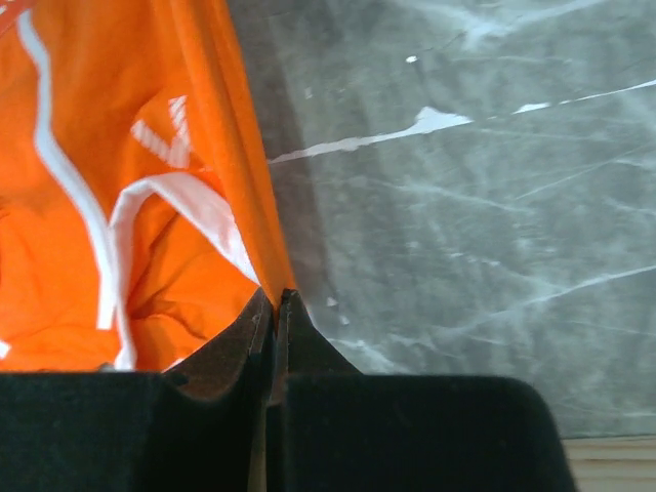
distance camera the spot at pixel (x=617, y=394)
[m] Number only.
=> 0.203
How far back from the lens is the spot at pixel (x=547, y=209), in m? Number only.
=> 0.190
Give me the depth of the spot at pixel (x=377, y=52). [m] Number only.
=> 0.185
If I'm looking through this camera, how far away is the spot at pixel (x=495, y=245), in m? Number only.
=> 0.196
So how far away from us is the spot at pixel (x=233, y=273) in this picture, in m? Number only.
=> 0.202
